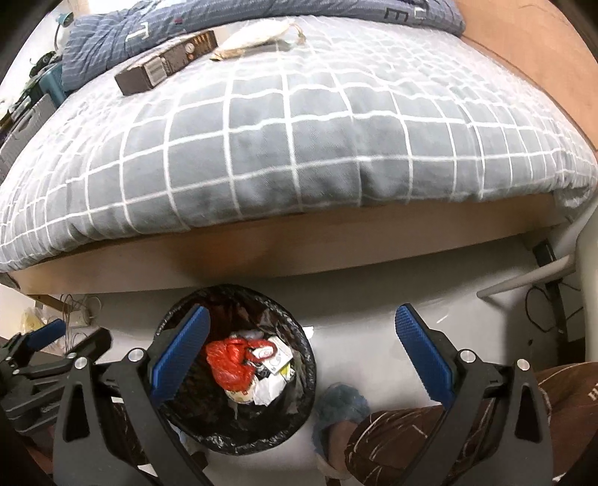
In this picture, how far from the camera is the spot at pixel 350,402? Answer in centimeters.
43 centimeters.
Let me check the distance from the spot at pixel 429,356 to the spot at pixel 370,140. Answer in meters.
0.15 meters.
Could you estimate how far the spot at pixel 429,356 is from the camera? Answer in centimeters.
7 centimeters.
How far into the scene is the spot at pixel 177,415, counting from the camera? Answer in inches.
10 inches.
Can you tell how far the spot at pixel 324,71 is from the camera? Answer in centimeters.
18 centimeters.
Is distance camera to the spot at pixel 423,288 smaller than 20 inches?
No.
